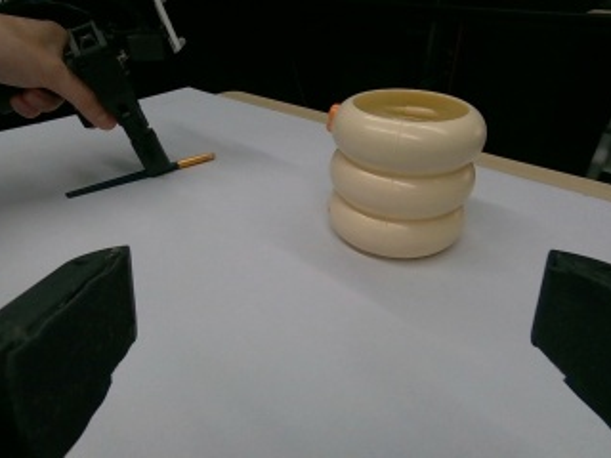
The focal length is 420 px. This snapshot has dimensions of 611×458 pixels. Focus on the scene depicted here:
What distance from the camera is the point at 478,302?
0.854 feet

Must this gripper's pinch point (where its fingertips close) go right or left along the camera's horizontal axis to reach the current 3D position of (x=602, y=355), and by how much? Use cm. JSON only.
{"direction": "right", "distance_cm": 4.7}

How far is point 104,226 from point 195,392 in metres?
0.19

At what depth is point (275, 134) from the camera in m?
0.51

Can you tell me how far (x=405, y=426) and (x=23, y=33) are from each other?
14.79 inches

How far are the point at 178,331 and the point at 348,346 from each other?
98 millimetres

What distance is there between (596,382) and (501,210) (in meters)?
0.31

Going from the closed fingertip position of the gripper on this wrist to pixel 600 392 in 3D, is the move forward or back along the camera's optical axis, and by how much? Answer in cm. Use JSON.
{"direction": "back", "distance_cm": 3.7}

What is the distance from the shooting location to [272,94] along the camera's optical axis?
4.917 feet

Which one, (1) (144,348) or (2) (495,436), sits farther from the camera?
(1) (144,348)

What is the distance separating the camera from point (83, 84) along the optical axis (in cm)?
33.9

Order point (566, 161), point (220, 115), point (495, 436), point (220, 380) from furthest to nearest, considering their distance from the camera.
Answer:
point (566, 161), point (220, 115), point (220, 380), point (495, 436)

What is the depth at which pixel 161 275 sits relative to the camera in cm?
28.2

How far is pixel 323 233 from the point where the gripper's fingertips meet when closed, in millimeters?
214

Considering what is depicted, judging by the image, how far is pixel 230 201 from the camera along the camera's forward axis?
0.37 metres

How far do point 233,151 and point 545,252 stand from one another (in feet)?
1.05

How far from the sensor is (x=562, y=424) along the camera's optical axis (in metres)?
0.19

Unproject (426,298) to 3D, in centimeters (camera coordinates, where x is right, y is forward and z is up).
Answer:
(7.6, 26.4, -4.4)

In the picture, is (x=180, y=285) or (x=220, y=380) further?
(x=180, y=285)

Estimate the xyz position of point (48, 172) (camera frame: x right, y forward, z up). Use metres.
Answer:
(-0.268, 0.422, 0.059)

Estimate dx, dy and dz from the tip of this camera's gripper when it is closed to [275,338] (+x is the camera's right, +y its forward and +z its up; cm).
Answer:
(-2.2, 12.3, -5.6)

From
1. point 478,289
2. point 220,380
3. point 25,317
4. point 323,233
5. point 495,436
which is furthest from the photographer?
point 323,233

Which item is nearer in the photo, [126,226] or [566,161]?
[126,226]

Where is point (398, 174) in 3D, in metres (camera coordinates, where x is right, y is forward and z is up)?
(0.058, 0.261, 0.034)

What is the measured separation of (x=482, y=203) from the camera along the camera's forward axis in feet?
1.21

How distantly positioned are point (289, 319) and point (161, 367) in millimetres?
76

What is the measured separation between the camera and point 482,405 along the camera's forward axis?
0.20 metres
